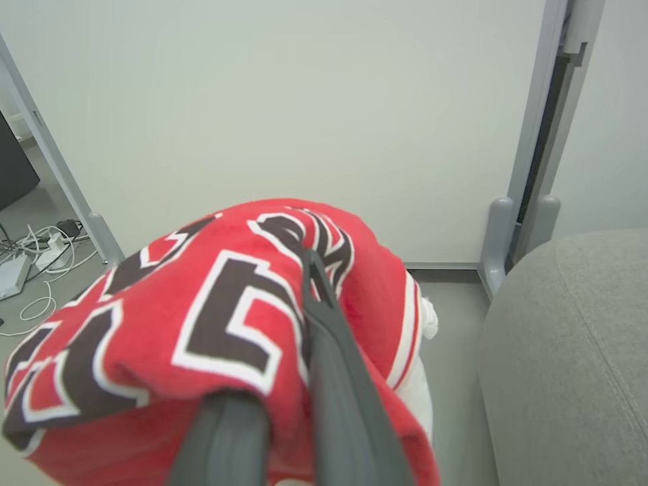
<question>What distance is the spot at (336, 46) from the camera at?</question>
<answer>Approximately 52.7 cm</answer>
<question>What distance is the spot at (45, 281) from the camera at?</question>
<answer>Approximately 98.3 cm</answer>
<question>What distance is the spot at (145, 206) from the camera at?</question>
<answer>Approximately 76.6 cm</answer>
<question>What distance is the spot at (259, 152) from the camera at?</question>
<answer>Approximately 65.1 cm</answer>
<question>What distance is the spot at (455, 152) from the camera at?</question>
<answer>Approximately 61.1 cm</answer>
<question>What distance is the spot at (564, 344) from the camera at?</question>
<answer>Approximately 30.6 cm</answer>
